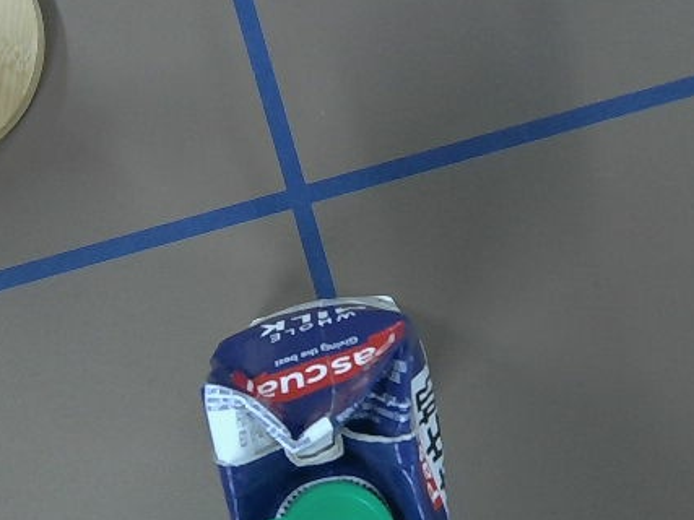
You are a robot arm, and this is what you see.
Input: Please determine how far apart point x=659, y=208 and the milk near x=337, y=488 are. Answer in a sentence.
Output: The distance separating point x=659, y=208 and the milk near x=337, y=488 is roughly 267 millimetres.
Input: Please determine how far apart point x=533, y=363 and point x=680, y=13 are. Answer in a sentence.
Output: The distance separating point x=533, y=363 and point x=680, y=13 is roughly 193 millimetres.
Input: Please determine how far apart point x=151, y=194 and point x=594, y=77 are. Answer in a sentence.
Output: The distance separating point x=151, y=194 and point x=594, y=77 is roughly 233 millimetres.
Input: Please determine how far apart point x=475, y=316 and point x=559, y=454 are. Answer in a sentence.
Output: The distance separating point x=475, y=316 and point x=559, y=454 is roughly 83 millimetres.
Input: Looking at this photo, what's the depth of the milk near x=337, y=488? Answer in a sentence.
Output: Along the camera's viewing axis, the milk near x=337, y=488 is 191 millimetres out.
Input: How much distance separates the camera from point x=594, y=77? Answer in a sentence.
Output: Point x=594, y=77 is at a depth of 387 millimetres.
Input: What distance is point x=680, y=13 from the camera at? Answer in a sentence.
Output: The estimated depth of point x=680, y=13 from the camera is 388 millimetres.
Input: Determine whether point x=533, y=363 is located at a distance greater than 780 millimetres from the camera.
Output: no
